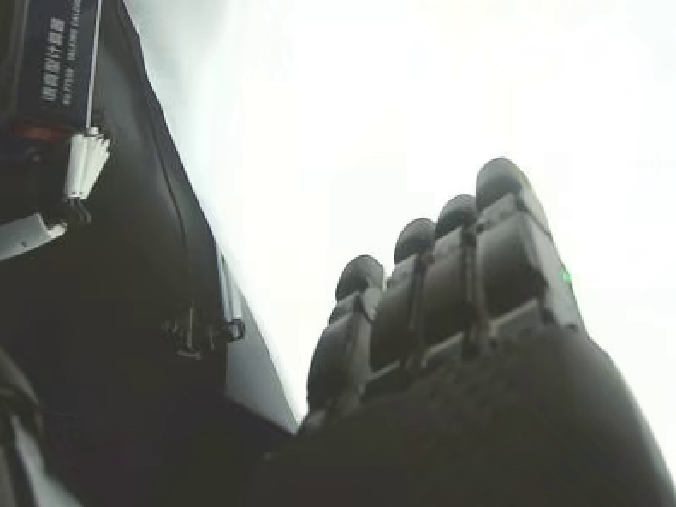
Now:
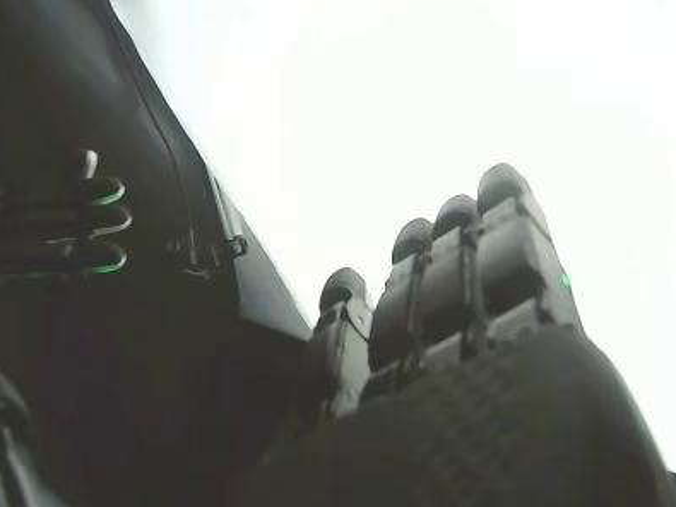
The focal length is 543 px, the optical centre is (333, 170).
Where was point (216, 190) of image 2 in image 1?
[221, 269]
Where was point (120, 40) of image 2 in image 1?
[147, 99]
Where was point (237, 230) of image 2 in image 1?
[236, 312]
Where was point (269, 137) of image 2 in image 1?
[286, 227]
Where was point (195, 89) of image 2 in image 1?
[217, 167]
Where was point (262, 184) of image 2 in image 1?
[271, 271]
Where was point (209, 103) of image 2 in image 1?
[229, 183]
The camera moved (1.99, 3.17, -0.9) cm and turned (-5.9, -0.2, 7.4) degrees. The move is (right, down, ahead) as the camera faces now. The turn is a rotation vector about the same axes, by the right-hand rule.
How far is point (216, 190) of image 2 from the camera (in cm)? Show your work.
In image 1: (221, 269)
Lens distortion: small
Without the rotation = (221, 269) rotated by (5.9, 0.2, -7.4) degrees = (234, 225)
Parallax in y = 225 − 190 = 35 px
Pixels from centre = 225 − 170 = 55 px
Depth = (focal length × move down − pixels from centre × move ahead) ÷ parallax = (543 × 3.17 − 55 × (-0.9)) ÷ 35 = (1721.31 − (-49.5)) ÷ 35 = 1770.81 ÷ 35 = 50.6 cm
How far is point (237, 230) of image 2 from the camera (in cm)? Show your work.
In image 1: (236, 312)
Lens distortion: small
Without the rotation = (236, 312) rotated by (5.9, 0.2, -7.4) degrees = (255, 265)
Parallax in y = 265 − 230 = 35 px
Pixels from centre = 265 − 170 = 95 px
Depth = (focal length × move down − pixels from centre × move ahead) ÷ parallax = (543 × 3.17 − 95 × (-0.9)) ÷ 35 = (1721.31 − (-85.5)) ÷ 35 = 1806.81 ÷ 35 = 51.6 cm
